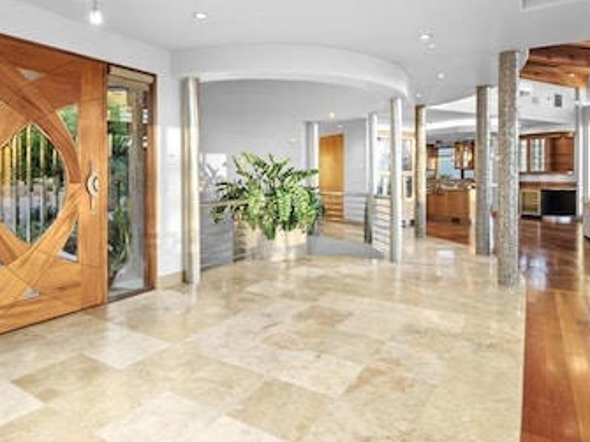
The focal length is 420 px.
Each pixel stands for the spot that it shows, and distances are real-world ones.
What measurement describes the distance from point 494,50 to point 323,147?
267 inches

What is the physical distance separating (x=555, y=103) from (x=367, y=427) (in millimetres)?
11356

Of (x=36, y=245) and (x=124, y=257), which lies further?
(x=124, y=257)

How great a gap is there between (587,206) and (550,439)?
288 inches

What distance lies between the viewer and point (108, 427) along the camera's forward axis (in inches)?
91.3

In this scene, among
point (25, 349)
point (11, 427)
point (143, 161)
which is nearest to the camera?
point (11, 427)

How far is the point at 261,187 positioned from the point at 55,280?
11.2ft

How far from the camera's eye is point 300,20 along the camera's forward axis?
3766 millimetres

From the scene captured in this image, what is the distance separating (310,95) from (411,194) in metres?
4.49

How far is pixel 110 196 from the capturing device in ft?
13.9

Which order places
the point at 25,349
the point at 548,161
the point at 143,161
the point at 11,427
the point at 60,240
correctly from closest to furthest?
the point at 11,427 < the point at 25,349 < the point at 60,240 < the point at 143,161 < the point at 548,161

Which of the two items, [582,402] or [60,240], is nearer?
[582,402]

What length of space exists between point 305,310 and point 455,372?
1.57m

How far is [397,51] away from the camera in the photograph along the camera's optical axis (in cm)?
490

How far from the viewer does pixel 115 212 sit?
14.4ft

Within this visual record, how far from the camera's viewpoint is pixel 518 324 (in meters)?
3.76

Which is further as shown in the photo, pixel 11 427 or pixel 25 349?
pixel 25 349

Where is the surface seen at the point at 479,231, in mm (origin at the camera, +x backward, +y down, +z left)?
(-6966, 123, -3031)

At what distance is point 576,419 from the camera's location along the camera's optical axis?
7.88 ft

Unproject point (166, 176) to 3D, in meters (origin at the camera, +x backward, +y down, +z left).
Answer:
(-4.76, -0.53, 1.47)

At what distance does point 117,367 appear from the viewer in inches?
117

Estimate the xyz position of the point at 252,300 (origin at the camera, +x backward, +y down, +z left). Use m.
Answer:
(-4.49, 0.79, 0.44)

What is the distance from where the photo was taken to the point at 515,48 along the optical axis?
469 centimetres
